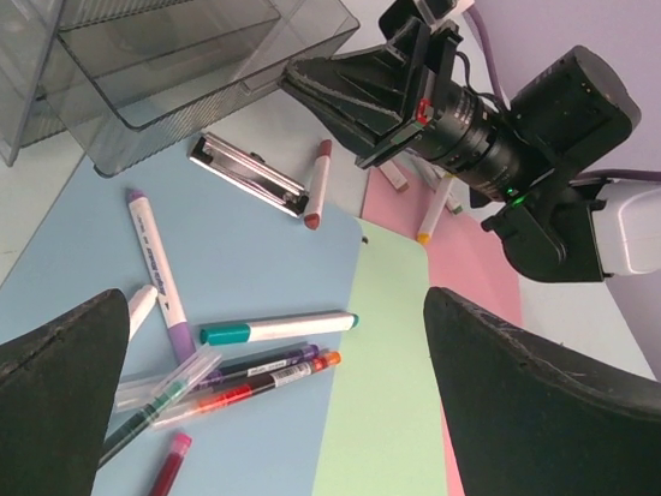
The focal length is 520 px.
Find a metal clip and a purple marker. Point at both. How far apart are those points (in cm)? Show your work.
Metal clip: at (239, 166), depth: about 39.3 cm
Purple marker: at (147, 232), depth: about 32.7 cm
Offset in the image plane: about 7.4 cm
Depth offset = 39.3 - 32.7 = 6.6 cm
Straight-line distance = sqrt(offset in the image plane^2 + depth offset^2) = sqrt(7.4^2 + 6.6^2) = 9.9 cm
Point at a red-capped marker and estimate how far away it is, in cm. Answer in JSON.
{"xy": [316, 190], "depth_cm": 41.5}
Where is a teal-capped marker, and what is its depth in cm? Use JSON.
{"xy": [331, 322], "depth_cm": 36.9}
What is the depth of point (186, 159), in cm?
37.8
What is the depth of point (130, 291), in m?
0.32
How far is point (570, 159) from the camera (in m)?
0.36
